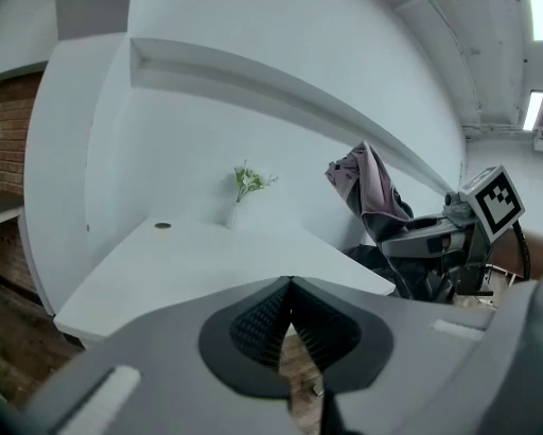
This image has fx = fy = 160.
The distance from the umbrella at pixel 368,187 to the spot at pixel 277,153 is 67.7 cm.
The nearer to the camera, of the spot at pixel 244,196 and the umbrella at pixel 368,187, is the umbrella at pixel 368,187.
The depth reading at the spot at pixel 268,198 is 82.2 cm.
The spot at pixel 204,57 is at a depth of 45.8 cm.
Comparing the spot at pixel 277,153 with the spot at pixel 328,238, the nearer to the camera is the spot at pixel 277,153.
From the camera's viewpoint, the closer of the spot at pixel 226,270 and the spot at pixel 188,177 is the spot at pixel 226,270.
